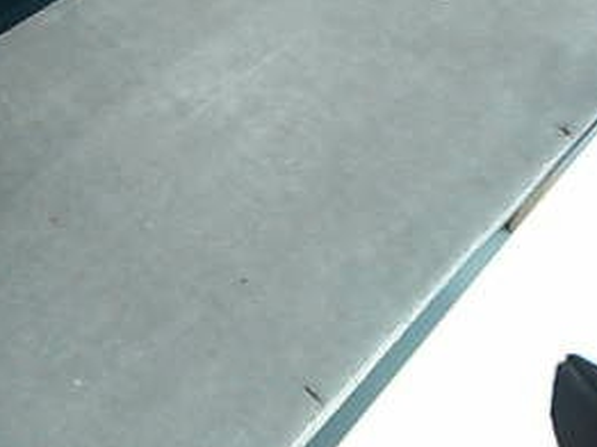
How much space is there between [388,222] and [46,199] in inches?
6.51

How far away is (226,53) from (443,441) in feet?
0.74

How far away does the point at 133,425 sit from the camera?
426 millimetres

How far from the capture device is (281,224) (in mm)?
497

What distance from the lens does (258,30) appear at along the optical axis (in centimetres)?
56.6

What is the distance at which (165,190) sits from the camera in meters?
0.49

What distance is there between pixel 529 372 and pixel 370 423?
82 mm

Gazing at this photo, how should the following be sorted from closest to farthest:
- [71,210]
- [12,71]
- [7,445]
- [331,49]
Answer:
[7,445] < [71,210] < [12,71] < [331,49]

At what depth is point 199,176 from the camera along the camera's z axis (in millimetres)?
501

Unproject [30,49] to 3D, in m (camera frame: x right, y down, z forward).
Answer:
(-0.139, -0.091, 0.523)

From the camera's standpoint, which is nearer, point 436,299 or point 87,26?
point 436,299

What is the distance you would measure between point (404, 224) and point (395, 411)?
0.10 metres

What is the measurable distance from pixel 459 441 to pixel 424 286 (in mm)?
73

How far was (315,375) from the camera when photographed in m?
0.46

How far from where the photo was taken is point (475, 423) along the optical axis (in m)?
0.47

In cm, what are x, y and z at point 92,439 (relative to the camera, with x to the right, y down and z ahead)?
(-8.3, 8.7, 41.9)

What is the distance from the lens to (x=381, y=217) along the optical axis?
0.51m

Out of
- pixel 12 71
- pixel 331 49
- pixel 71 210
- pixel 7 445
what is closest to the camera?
pixel 7 445

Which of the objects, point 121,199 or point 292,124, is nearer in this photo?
point 121,199

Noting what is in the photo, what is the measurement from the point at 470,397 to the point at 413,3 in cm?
24.2

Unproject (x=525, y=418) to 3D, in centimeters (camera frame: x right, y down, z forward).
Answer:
(9.7, 8.4, 47.7)

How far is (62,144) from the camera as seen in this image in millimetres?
493

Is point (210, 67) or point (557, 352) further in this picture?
point (210, 67)
